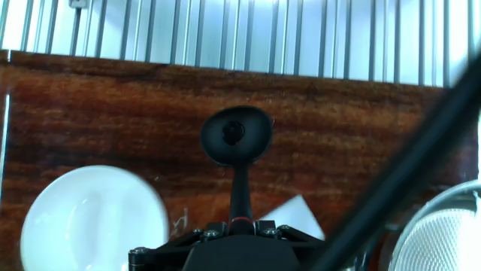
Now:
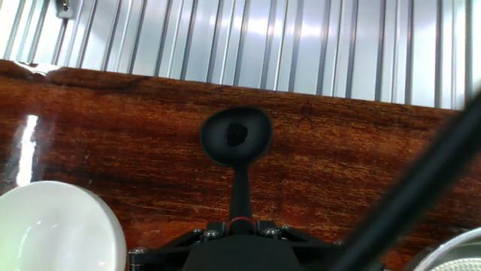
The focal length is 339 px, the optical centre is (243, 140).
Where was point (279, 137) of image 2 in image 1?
[288, 116]
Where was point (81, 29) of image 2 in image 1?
[95, 17]
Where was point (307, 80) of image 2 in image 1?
[310, 63]
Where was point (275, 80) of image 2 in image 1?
[282, 64]
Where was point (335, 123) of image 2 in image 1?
[336, 101]
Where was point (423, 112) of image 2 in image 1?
[409, 89]
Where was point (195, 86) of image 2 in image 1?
[210, 72]
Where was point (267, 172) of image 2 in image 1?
[279, 148]
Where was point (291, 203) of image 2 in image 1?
[301, 173]
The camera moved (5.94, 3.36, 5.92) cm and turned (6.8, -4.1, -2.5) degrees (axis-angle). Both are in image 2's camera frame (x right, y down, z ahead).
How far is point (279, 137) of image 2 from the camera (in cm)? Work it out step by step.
Same point in image 1: (288, 116)
Lens distortion: small
Corrected for the turn = (288, 116) rotated by (-6.8, 4.1, 2.5) degrees = (313, 159)
Parallax in x = 313 - 279 = 34 px
Pixels from centre = 313 - 243 = 70 px
Depth = (focal length * move right - pixels from centre * move ahead) / parallax = (339 * 5.94 - 70 * 5.92) / 34 = (2013.66 - 414.4) / 34 = 1599.26 / 34 = 47.0 cm
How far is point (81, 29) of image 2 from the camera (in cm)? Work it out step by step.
Same point in image 1: (95, 17)
Lens distortion: small
Corrected for the turn = (95, 17) rotated by (-6.8, 4.1, 2.5) degrees = (132, 58)
Parallax in x = 132 - 81 = 51 px
Pixels from centre = 132 - 243 = -111 px
Depth = (focal length * move right - pixels from centre * move ahead) / parallax = (339 * 5.94 - (-111) * 5.92) / 51 = (2013.66 - (-657.12)) / 51 = 2670.78 / 51 = 52.4 cm
